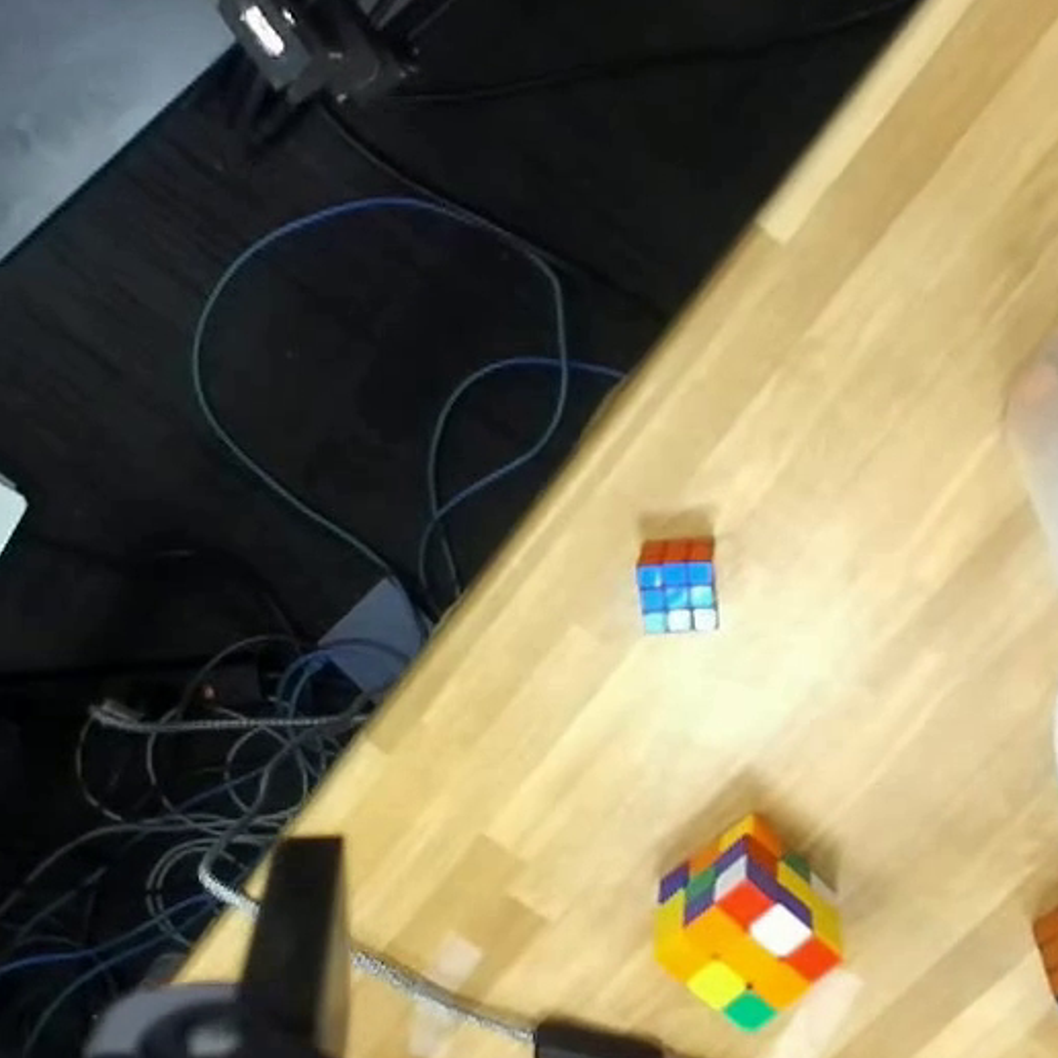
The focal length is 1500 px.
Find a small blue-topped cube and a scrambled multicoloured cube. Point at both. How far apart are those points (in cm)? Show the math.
Small blue-topped cube: pixel (677, 562), depth ~ 59.3 cm
Scrambled multicoloured cube: pixel (741, 901), depth ~ 60.5 cm
Gap across the image ~ 13.8 cm
Depth gap = 60.5 - 59.3 = 1.2 cm
Distance = sqrt(gap across the image**2 + depth gap**2) = sqrt(13.8**2 + 1.2**2) = 13.9 cm
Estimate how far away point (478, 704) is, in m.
0.66
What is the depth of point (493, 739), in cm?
66.3
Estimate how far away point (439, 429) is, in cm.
141.9
